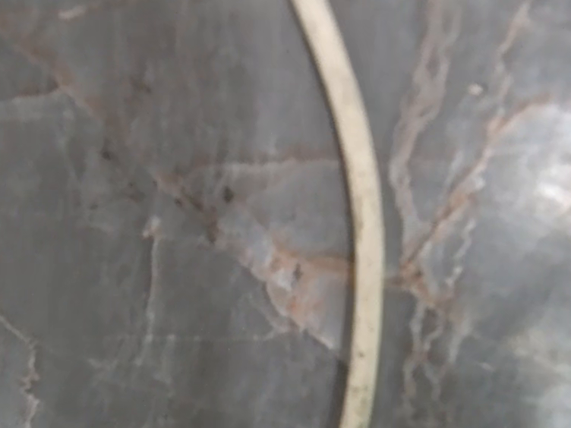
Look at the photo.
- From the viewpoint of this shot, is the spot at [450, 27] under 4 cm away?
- No.
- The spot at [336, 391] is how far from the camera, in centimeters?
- Around 8.0 cm.
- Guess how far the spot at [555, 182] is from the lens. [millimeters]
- Around 73 mm.
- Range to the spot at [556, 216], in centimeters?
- Around 7.4 cm.
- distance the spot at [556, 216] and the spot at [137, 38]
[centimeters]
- Around 6.3 cm.
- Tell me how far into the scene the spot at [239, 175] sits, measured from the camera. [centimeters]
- Around 7.8 cm.
